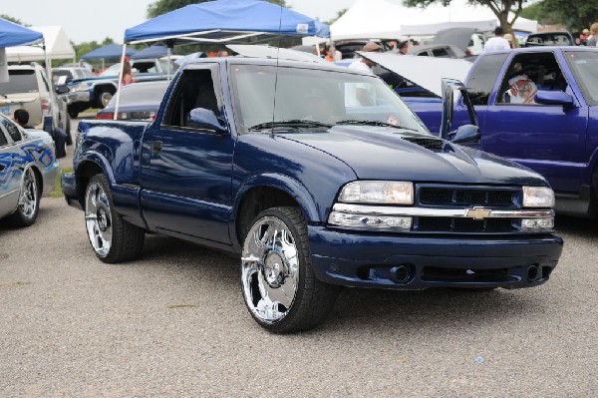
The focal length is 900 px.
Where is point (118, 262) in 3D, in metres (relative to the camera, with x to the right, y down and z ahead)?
(-1.53, 0.54, 7.64)

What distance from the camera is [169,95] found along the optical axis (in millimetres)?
6875

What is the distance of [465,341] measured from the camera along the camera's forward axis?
5105 mm

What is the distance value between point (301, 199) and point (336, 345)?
84 centimetres

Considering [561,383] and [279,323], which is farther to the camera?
[279,323]

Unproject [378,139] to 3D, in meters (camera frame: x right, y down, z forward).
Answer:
(0.50, -0.38, 5.68)

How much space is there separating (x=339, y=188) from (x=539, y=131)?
420 cm

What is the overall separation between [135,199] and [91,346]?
6.73 feet

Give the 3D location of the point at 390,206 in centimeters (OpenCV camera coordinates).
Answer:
(50, 4, 496)

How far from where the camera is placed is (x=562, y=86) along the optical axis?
882cm

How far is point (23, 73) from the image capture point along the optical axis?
1881cm

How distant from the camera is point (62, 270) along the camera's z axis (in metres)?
7.35

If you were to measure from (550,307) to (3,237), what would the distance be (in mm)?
5783

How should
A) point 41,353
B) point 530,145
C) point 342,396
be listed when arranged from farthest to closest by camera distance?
point 530,145
point 41,353
point 342,396

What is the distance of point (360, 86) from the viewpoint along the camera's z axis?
21.9 feet

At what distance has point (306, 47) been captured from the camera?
2638 cm

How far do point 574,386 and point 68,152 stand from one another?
1615 centimetres

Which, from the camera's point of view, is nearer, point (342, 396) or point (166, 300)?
point (342, 396)

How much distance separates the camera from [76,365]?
475 cm

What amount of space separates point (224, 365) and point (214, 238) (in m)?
1.52

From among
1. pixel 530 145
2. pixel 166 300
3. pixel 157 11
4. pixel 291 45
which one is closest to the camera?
pixel 166 300

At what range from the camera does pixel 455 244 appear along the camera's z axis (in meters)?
4.96
